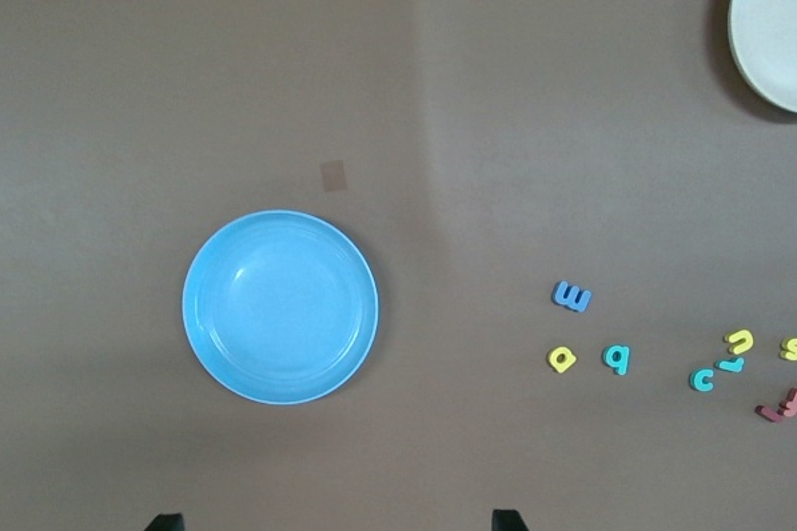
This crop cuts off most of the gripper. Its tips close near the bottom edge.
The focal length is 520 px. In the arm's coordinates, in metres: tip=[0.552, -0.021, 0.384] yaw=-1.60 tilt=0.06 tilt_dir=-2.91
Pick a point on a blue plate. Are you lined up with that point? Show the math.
Blue plate: at (279, 304)
Spot straight below the gripper: (358, 332)
Offset right in the picture ~ -0.082 m
Offset up in the picture ~ 0.031 m
Picture right, in the arm's axes = (cos(yaw), sin(yaw)) = (cos(-1.60), sin(-1.60)) = (-0.029, -1.000)
Picture up, in the arm's axes = (-sin(yaw), cos(yaw)) = (1.000, -0.029)
Move = offset right * picture right + offset up * picture up = -0.082 * (-0.029, -1.000) + 0.031 * (1.000, -0.029) = (0.033, 0.081) m
Goal = tip + move = (0.552, -0.021) + (0.033, 0.081) = (0.585, 0.060) m
Length of the move = sqrt(0.033**2 + 0.081**2) = 0.087 m
Lined up (within 0.02 m)? 0.087 >= 0.02, so no
